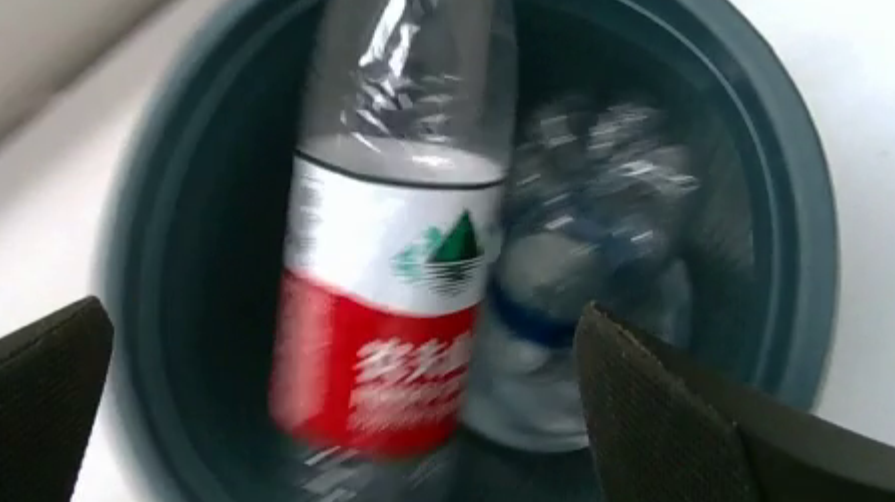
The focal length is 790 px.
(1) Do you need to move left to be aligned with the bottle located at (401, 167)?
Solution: nope
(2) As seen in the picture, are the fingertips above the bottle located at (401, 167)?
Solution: nope
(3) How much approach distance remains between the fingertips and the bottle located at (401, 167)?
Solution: approx. 0.075 m
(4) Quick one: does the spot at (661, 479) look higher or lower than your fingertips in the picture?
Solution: lower
